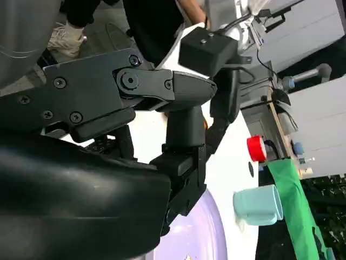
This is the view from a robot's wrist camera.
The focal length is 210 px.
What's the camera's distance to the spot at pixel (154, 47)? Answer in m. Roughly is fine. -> Roughly 0.82 meters.
